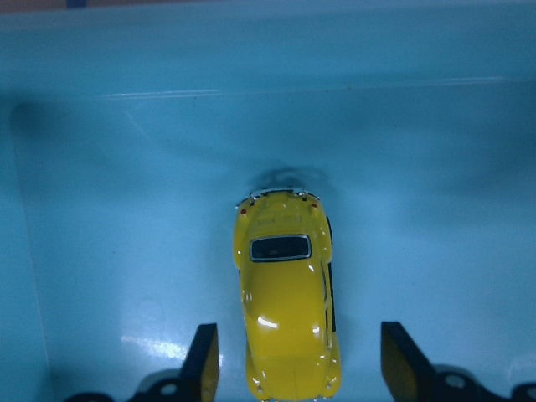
- How far ahead along the tool axis is the yellow beetle car at pixel (281, 246) from the TCP (cm)?
- 0.8cm
- Teleop check: in the wrist view, should I jog up or down to line up with the yellow beetle car at pixel (281, 246), and how far (cm)?
- up: 3.8cm
- Compute the lateral displacement of the yellow beetle car at pixel (281, 246) from the center of the fingertips. Use cm.
- left: 0.7cm
